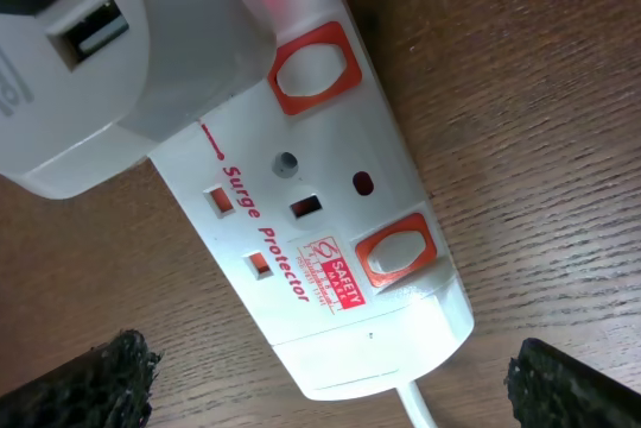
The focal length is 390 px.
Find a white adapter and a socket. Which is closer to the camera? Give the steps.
White adapter: at (89, 82), depth ≈ 6.5 cm
Socket: at (313, 226), depth ≈ 10.8 cm
Depths: 6.5 < 10.8
Closer: white adapter
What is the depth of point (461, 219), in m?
0.130
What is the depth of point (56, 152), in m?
0.072
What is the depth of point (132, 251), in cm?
15.5
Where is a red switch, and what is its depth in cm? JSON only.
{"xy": [392, 251], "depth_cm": 11.0}
